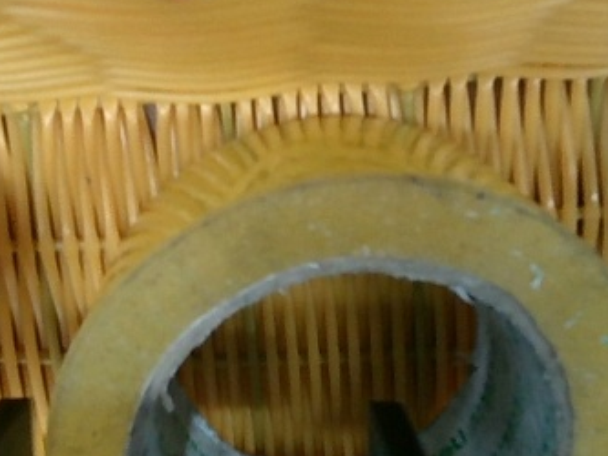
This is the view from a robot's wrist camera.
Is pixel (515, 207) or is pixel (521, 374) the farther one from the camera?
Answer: pixel (521, 374)
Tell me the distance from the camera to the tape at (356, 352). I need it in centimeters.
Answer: 18.2 cm
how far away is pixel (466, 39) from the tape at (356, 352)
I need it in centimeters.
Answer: 8.4 cm
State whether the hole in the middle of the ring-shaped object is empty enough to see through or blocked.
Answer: The hole is open, and the surface behind it shows through.
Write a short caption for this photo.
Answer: Roll of tape on woven wicker
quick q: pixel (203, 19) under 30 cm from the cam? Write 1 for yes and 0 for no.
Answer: 1
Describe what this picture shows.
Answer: A close-up of a yellowish roll of tape with a grey cardboard core resting on a woven wicker surface, with dark gripper tips at the bottom edge.
